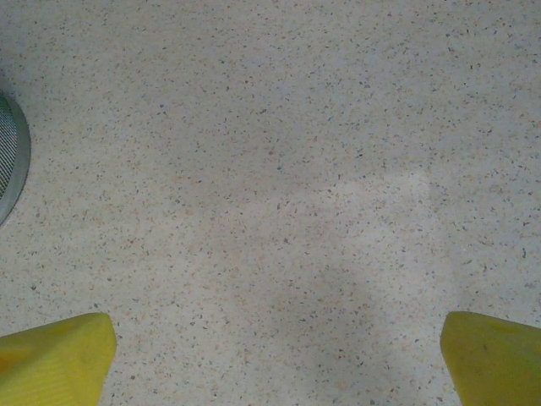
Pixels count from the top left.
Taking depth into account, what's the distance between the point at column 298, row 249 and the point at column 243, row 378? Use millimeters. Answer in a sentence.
Taking depth into account, the point at column 298, row 249 and the point at column 243, row 378 are 117 mm apart.
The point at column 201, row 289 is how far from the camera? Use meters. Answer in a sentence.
From the viewpoint of this photo, the point at column 201, row 289 is 0.30 m away.
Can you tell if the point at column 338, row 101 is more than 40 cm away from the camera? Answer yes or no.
no
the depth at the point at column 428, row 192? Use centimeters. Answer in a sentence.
The point at column 428, row 192 has a depth from the camera of 28 cm.
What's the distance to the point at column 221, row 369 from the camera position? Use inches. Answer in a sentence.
The z-distance from the camera to the point at column 221, row 369 is 11 in.
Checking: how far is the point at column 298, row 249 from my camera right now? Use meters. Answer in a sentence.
The camera is separated from the point at column 298, row 249 by 0.29 m.
